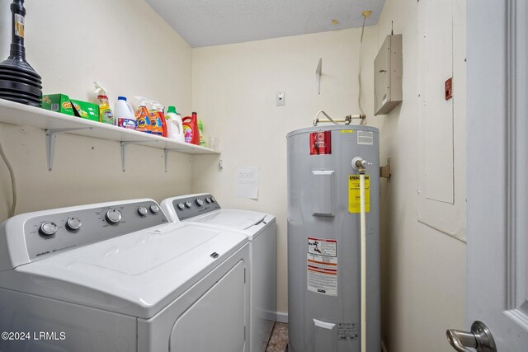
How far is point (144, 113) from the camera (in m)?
1.363
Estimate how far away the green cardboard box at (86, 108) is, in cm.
104.4
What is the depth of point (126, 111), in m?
1.255
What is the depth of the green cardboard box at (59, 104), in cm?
91.3
